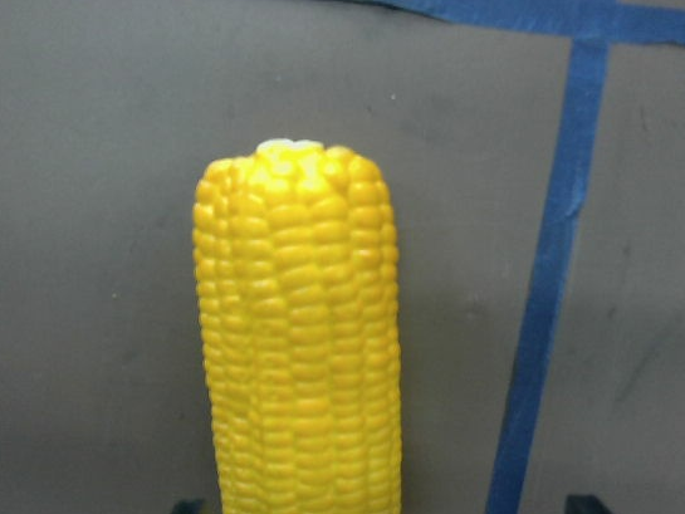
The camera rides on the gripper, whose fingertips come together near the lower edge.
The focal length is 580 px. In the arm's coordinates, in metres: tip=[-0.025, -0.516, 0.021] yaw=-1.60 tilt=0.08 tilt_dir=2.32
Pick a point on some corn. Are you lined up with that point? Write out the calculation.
Corn: pixel (295, 236)
Where the gripper would land: (381, 511)
Error right in the picture ≈ -0.019 m
Error up in the picture ≈ 0.076 m
Picture right, in the arm's axes = (cos(yaw), sin(yaw)) = (cos(-1.60), sin(-1.60)) = (-0.029, -1.000)
Picture up, in the arm's axes = (-sin(yaw), cos(yaw)) = (1.000, -0.029)
Move = error right * picture right + error up * picture up = -0.019 * (-0.029, -1.000) + 0.076 * (1.000, -0.029) = (0.077, 0.017) m
New position = tip + move = (-0.025, -0.516) + (0.077, 0.017) = (0.052, -0.499) m
Distance to move = sqrt(0.077^2 + 0.017^2) = 0.079 m
Lined up (within 0.02 m)? 0.079 >= 0.02, so no
